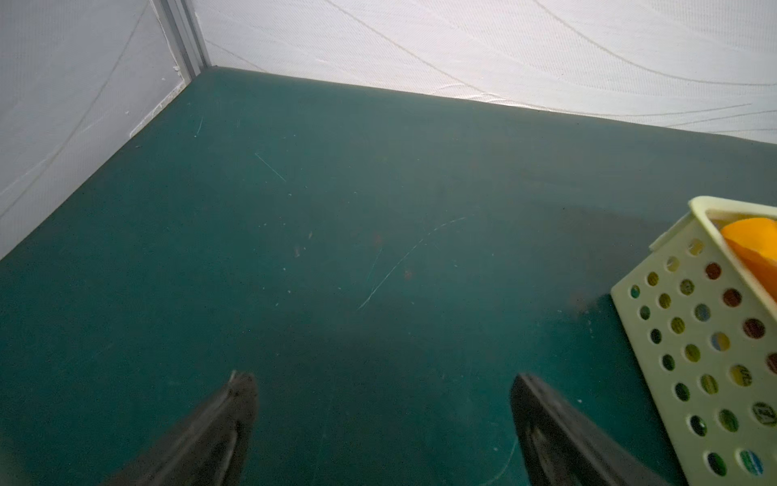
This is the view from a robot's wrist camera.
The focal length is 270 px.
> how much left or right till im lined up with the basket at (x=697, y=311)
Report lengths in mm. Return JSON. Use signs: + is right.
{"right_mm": 172}
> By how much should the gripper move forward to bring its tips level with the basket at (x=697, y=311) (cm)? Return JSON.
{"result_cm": 5.3}
